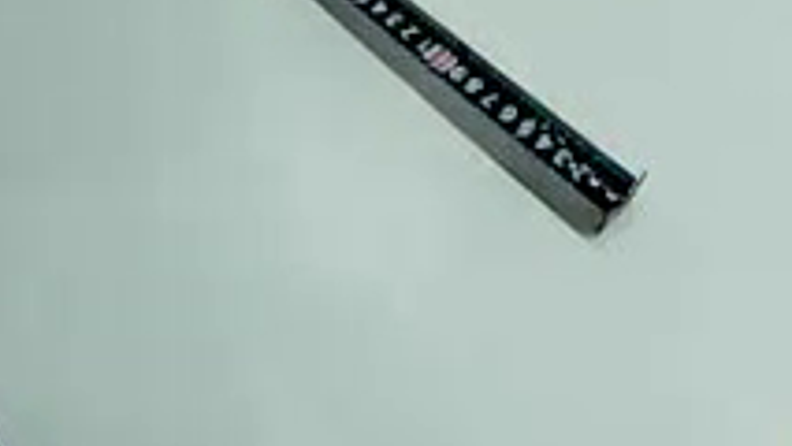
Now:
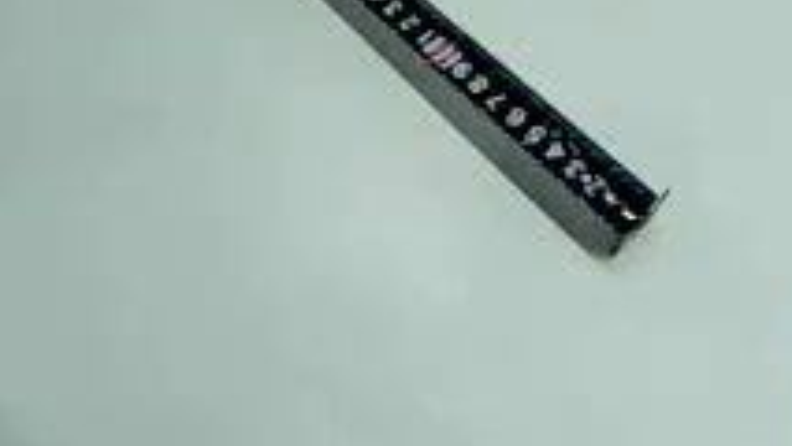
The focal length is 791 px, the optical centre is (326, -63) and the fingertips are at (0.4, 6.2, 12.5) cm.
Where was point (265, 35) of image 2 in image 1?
[273, 47]
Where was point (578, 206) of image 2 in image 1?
[567, 190]
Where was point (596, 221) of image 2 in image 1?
[584, 203]
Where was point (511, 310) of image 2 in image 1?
[511, 287]
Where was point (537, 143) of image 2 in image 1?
[528, 135]
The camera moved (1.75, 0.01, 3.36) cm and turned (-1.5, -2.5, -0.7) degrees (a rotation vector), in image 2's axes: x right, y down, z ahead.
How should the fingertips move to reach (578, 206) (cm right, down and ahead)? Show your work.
Same point in image 1: (567, 190)
Lens distortion: noticeable, but triangulation still works here
With the camera's turn undone = (567, 190) rotated by (1.5, 2.5, 0.7) degrees = (600, 174)
Parallax in y = 174 - 206 = -32 px
Pixels from centre = 174 - (-63) = 237 px
Depth = (focal length * move down - pixels from centre * move ahead) / parallax = (791 * 0.01 - 237 * 3.36) / (-32) = (7.91 - 796.32) / (-32) = -788.41 / (-32) = 24.6 cm
Right of the camera ~ 8.5 cm
Down from the camera ~ 9.1 cm
Offset = (right, down, depth) - fingertips = (8.5, 9.1, 24.6) - (0.4, 6.2, 12.5) = (8.1, 2.9, 12.1) cm
Between the fingers? no
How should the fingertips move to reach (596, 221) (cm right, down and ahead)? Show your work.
Same point in image 1: (584, 203)
Lens distortion: noticeable, but triangulation still works here
With the camera's turn undone = (584, 203) rotated by (1.5, 2.5, 0.7) degrees = (617, 187)
Parallax in y = 187 - 221 = -34 px
Pixels from centre = 187 - (-63) = 250 px
Depth = (focal length * move down - pixels from centre * move ahead) / parallax = (791 * 0.01 - 250 * 3.36) / (-34) = (7.91 - 840) / (-34) = -832.09 / (-34) = 24.5 cm
Right of the camera ~ 9.2 cm
Down from the camera ~ 9.6 cm
Offset = (right, down, depth) - fingertips = (9.2, 9.6, 24.5) - (0.4, 6.2, 12.5) = (8.8, 3.4, 12.0) cm
Between the fingers? no
